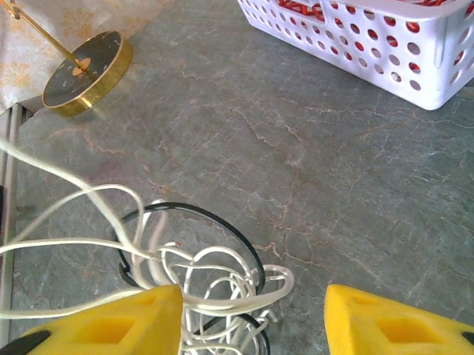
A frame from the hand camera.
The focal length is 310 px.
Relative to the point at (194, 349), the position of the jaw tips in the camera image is higher.
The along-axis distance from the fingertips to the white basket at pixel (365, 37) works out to 0.15 metres.
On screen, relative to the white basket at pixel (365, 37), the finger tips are lower.
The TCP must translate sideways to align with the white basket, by 0.07 metres to the right.
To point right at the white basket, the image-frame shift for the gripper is up.
